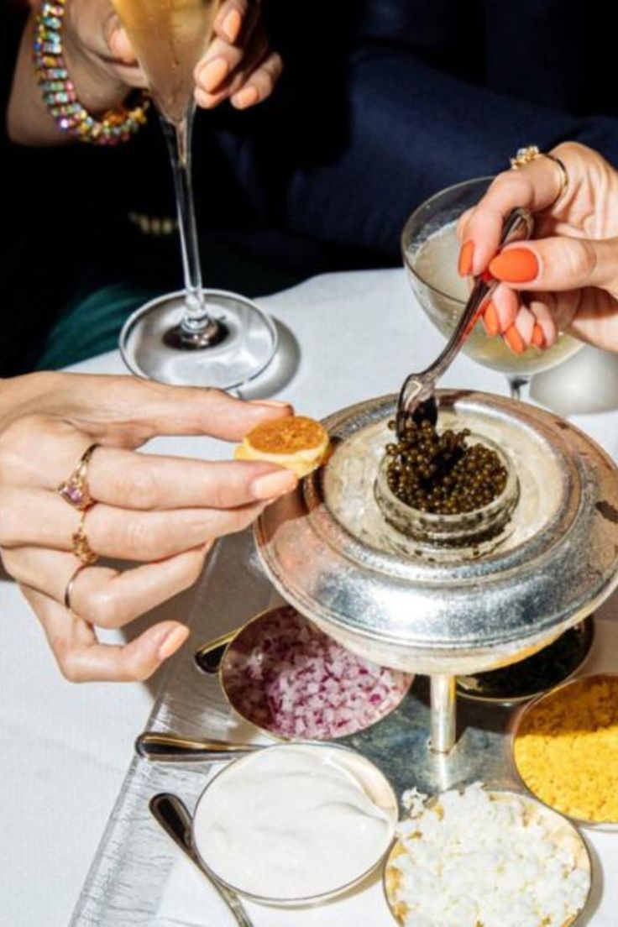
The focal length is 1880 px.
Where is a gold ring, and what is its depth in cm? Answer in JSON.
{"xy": [79, 483], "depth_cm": 67.3}
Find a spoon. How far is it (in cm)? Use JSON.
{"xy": [479, 295], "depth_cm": 73.5}
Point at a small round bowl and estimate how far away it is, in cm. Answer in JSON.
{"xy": [295, 679], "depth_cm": 74.8}
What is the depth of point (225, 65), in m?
0.884
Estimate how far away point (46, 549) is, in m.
0.698
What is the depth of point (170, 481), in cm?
65.4
